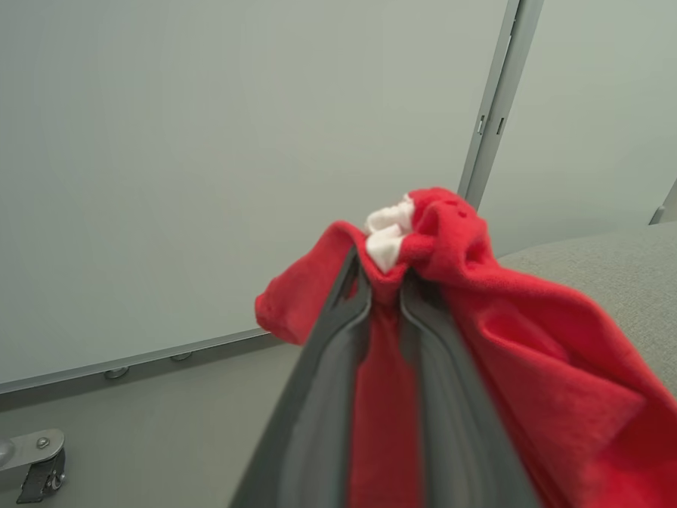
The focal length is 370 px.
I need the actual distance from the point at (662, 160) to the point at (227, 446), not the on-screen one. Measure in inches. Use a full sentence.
Between the point at (662, 160) and the point at (227, 446), the distance is 56.0 inches.
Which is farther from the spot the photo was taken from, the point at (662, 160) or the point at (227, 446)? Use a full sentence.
Given the point at (662, 160) and the point at (227, 446), the farther one from the lens is the point at (662, 160).
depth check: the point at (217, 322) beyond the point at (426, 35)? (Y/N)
Y
